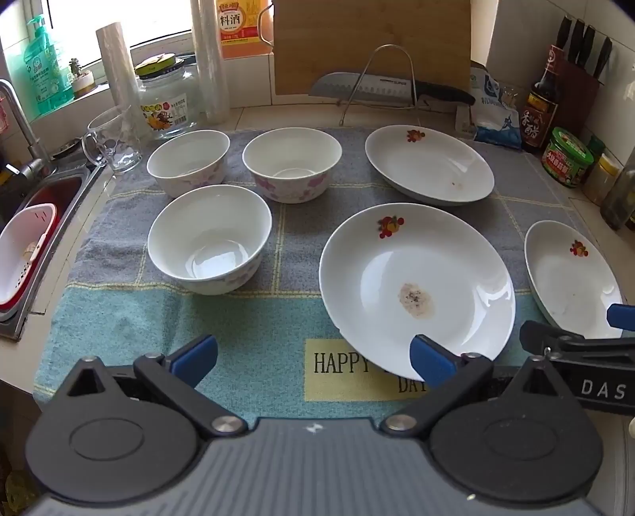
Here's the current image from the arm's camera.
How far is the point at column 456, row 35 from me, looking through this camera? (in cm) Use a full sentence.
From where the picture was taken, the point at column 456, row 35 is about 36.2 centimeters away.

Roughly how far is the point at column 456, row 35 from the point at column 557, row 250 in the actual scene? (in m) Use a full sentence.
The actual distance between the point at column 456, row 35 and the point at column 557, row 250 is close to 0.405 meters.

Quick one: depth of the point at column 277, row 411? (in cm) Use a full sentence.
In camera coordinates, the point at column 277, row 411 has a depth of 20.2 centimeters.

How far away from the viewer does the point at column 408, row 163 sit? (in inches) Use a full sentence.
The depth of the point at column 408, row 163 is 15.1 inches.

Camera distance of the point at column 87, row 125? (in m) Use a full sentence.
The point at column 87, row 125 has a depth from the camera of 0.477 meters.

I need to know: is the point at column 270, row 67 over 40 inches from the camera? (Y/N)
N

